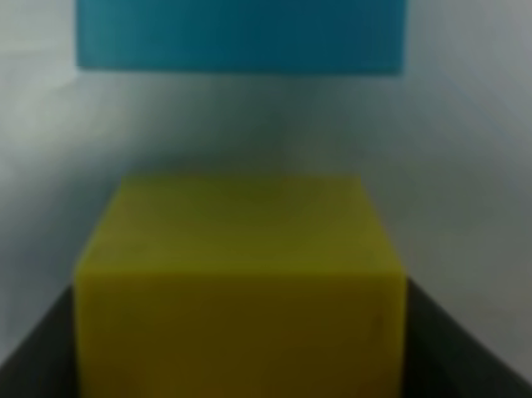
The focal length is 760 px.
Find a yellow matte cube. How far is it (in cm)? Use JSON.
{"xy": [241, 300], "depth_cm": 9.2}
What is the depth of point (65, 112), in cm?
12.8
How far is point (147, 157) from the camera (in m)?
0.13
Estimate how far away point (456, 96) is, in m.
0.13
